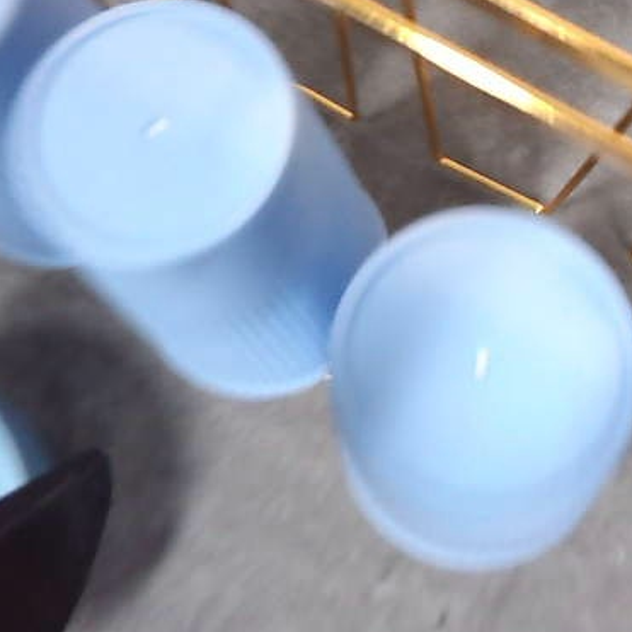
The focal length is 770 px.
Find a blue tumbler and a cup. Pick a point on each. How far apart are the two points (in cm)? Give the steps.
Blue tumbler: pixel (172, 160), depth ≈ 14.9 cm
Cup: pixel (488, 360), depth ≈ 13.7 cm
Difference in the image plane ≈ 7.0 cm
Depth difference = 14.9 − 13.7 = 1.2 cm
Distance = √(difference in the image plane² + depth difference²) = √(7.0² + 1.2²) = 7.1 cm
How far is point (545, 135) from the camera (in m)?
0.286
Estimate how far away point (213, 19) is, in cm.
15.6
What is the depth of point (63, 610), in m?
0.110
